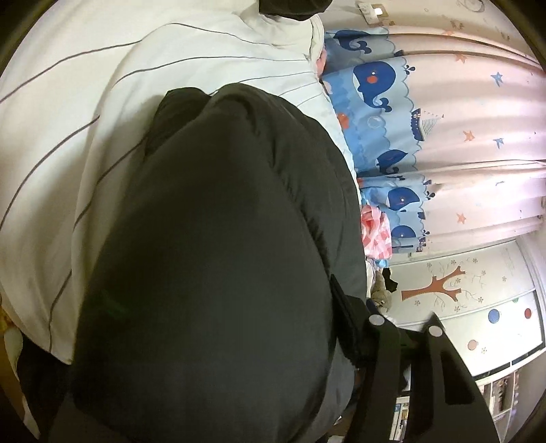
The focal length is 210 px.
Prompt: If you measured from the camera, how much farther would pixel column 437, row 248 be than pixel column 421, row 90? Use millimeters.
Response: The gap is 698 mm.

Prompt: If you measured from the camera, how much farther would pixel column 430, row 227 be than pixel column 437, row 140? Use millimeters.
Response: The gap is 385 mm.

Prompt: If you measured from the camera, how much farther would pixel column 351, row 151 be than pixel column 149, row 109? Use millimeters.
Response: The gap is 1033 mm.

Prompt: Say the depth of the pink checked cloth at column 375, row 235. Use millimeters.
Response: Roughly 1063 mm.

Prompt: From the camera, how far is the whale curtain at column 427, row 136? Use millimeters.
Response: Approximately 927 mm.

Prompt: how far away is pixel column 113, row 151 from the camera in this shot
Use millimeters.
Response: I'd estimate 117 mm.

Prompt: Give the 3D distance separating the pink checked cloth at column 375, row 235 and the whale curtain at column 427, row 136. Use millimeters.
Response: ~696 mm

